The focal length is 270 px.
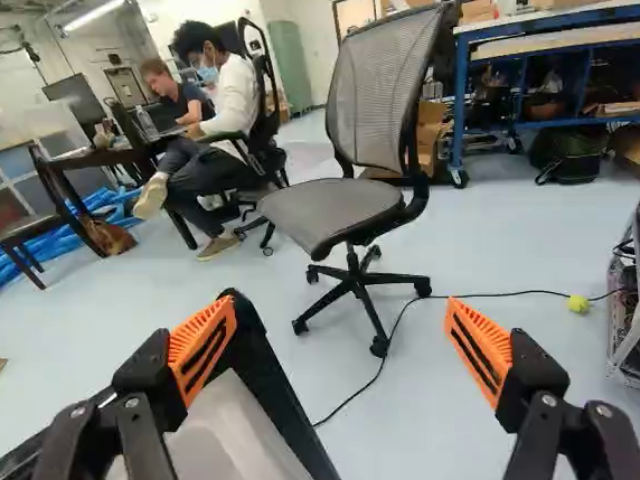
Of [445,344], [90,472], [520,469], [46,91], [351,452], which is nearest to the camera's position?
[520,469]

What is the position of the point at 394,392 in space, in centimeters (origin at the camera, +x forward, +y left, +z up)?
(87.6, -25.7, -52.4)

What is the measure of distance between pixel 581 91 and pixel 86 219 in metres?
3.609

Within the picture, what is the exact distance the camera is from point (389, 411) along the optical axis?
0.829 m

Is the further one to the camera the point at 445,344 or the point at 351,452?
the point at 445,344

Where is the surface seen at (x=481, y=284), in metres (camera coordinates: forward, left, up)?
(1.171, -0.753, -0.210)

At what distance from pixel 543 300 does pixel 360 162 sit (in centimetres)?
95.2

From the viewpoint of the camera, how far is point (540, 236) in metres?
1.344

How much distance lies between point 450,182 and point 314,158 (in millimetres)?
2013

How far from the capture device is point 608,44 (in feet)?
4.220

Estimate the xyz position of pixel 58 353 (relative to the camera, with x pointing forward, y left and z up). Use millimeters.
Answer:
(1451, 1372, -597)

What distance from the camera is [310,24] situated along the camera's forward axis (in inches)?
228.09

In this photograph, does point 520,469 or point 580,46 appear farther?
point 580,46

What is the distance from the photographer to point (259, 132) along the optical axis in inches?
61.79

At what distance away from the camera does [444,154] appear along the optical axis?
219.3 cm

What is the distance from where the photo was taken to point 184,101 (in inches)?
90.75

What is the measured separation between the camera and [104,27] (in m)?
6.390

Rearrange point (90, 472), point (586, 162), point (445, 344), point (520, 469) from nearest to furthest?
point (520, 469) → point (90, 472) → point (445, 344) → point (586, 162)

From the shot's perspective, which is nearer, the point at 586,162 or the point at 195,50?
the point at 195,50

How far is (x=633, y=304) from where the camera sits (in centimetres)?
77.3

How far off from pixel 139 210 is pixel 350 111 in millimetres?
1313

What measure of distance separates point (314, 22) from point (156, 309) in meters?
6.543

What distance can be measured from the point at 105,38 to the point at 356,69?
8457 millimetres
